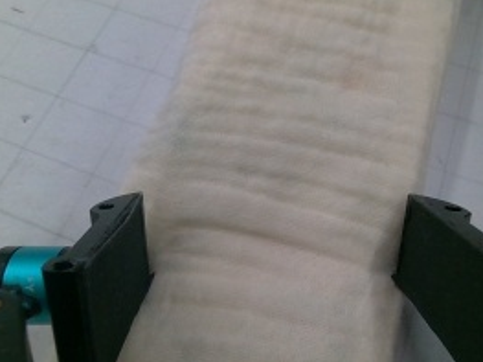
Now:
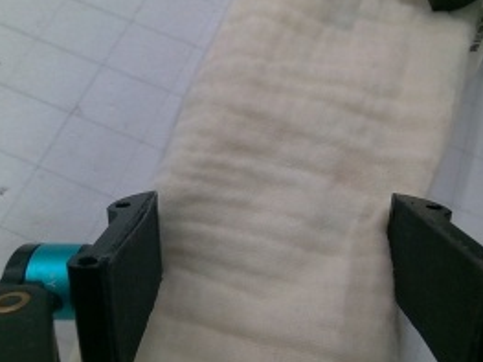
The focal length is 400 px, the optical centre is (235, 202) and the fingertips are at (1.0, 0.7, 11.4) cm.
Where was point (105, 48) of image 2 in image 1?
out of view
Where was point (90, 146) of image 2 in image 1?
[106, 77]
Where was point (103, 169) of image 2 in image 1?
[116, 97]
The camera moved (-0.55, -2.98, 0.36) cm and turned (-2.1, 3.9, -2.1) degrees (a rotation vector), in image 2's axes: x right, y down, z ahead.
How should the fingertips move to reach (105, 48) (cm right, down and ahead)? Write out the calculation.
In image 1: out of view, so can't triangulate
Estimated depth ≈ 13.3 cm
Right of the camera = (x − centre x) × depth / focal length = (105 − 235) × 13.3 / 400 = -4.3 cm
Down from the camera = (y − centre y) × depth / focal length = (48 − 202) × 13.3 / 400 = -5.1 cm
Offset = (right, down, depth) − fingertips = (-4.3, -5.1, 13.3) − (1.0, 0.7, 11.4) = (-5.3, -5.8, 1.9) cm
Between the fingers? no
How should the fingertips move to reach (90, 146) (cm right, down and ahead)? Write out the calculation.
In image 1: (106, 77)
Lens distortion: small
Without the rotation = (106, 77) rotated by (2.1, -3.9, 2.1) degrees = (79, 52)
Parallax in y = 52 − 146 = -94 px
Pixels from centre = 52 − 202 = -150 px
Depth = (focal length × move down − pixels from centre × move ahead) / parallax = (400 × (-2.98) − (-150) × 0.36) / (-94) = (-1192 − (-54)) / (-94) = -1138 / (-94) = 12.1 cm
Right of the camera = (x − centre x) × depth / focal length = (90 − 235) × 12.1 / 400 = -4.4 cm
Down from the camera = (y − centre y) × depth / focal length = (146 − 202) × 12.1 / 400 = -1.7 cm
Offset = (right, down, depth) − fingertips = (-4.4, -1.7, 12.1) − (1.0, 0.7, 11.4) = (-5.4, -2.4, 0.7) cm
Between the fingers? no
